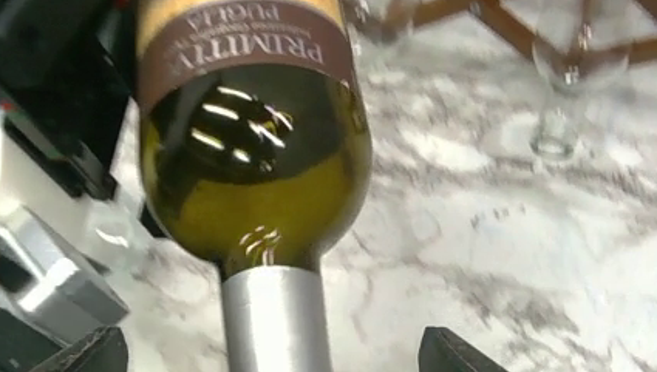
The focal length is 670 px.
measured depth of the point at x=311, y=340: 171 millimeters.
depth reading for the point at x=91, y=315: 221 millimeters.
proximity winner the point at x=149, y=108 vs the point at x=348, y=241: The point at x=149, y=108.
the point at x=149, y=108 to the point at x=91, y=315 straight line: 75 millimeters.
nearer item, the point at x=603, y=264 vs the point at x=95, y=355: The point at x=95, y=355.
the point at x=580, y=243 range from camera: 508 millimeters.
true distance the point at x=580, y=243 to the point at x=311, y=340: 388 millimeters.
